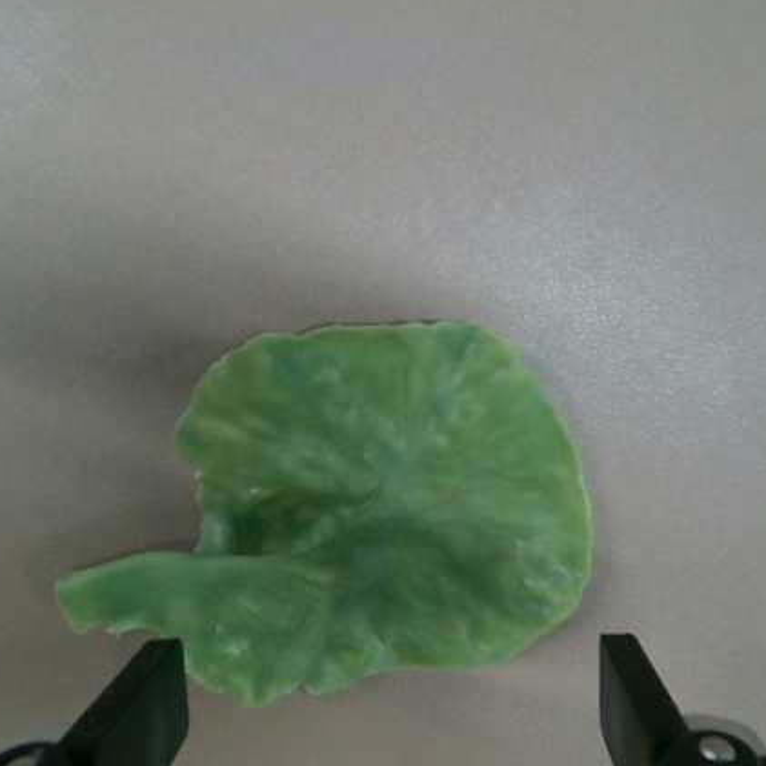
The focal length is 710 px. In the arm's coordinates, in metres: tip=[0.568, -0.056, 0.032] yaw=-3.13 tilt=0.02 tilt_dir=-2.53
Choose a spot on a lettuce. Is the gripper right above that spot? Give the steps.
Lettuce: at (383, 534)
Going straight down, the gripper lands at: (399, 591)
Offset right in the picture ≈ -0.004 m
Offset up in the picture ≈ 0.017 m
Picture right, in the arm's axes = (cos(yaw), sin(yaw)) = (cos(-3.13), sin(-3.13)) = (-1.000, -0.012)
Picture up, in the arm's axes = (-sin(yaw), cos(yaw)) = (0.012, -1.000)
Move = offset right × picture right + offset up × picture up = -0.004 × (-1.000, -0.012) + 0.017 × (0.012, -1.000) = (0.004, -0.017) m
Goal = tip + move = (0.568, -0.056) + (0.004, -0.017) = (0.572, -0.073) m
Distance to move = √(0.004² + (-0.017)²) = 0.017 m
Lined up (within 0.02 m)? 0.017 < 0.02, so yes
